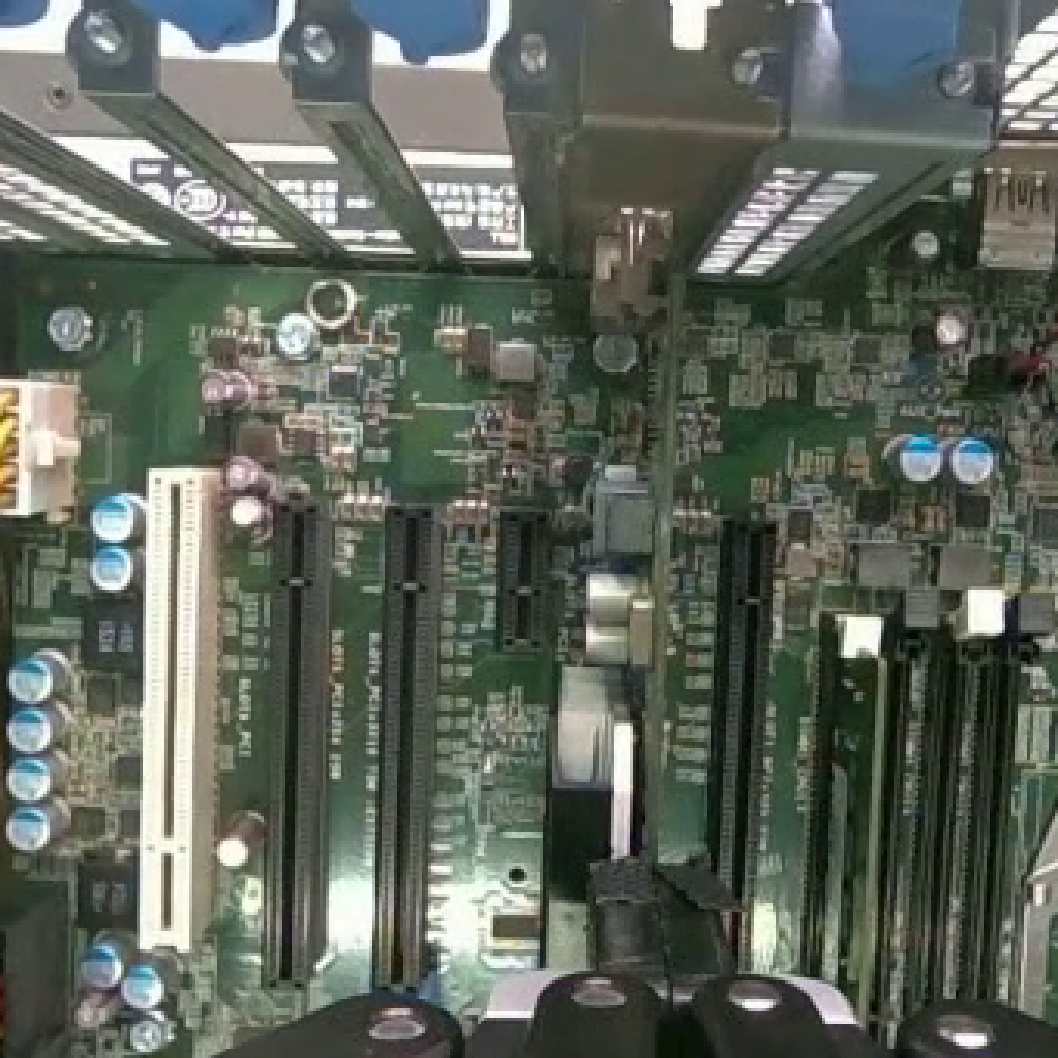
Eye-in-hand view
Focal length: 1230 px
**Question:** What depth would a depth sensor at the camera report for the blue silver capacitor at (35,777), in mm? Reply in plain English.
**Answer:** The distance between the lens and the blue silver capacitor at (35,777) is 220mm.

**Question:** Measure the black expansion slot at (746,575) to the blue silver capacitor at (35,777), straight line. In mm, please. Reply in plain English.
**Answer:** The actual distance between the black expansion slot at (746,575) and the blue silver capacitor at (35,777) is close to 134mm.

